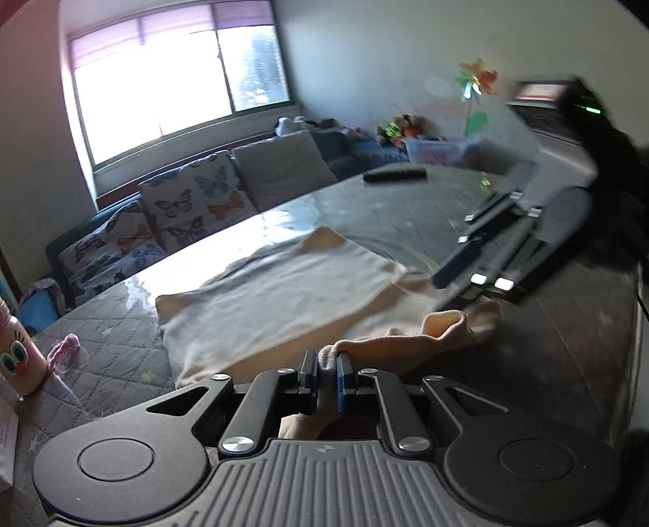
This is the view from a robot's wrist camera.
> Which lies at the greater depth: the surface at [258, 256] or the surface at [100, 238]?
the surface at [100, 238]
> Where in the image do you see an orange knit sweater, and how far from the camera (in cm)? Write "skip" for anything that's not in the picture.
skip
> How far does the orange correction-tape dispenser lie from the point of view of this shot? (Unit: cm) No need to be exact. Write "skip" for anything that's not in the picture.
skip
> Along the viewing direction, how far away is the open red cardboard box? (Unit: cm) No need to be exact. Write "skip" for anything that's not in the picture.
skip
> Does the surface at [574, 202] lie farther from the camera than the black remote? Write "skip" for anything that's not in the picture.
no
> What is the range offset of the surface at [287, 172] behind the surface at [169, 209]? (Unit: cm) No need to be exact.
35 cm
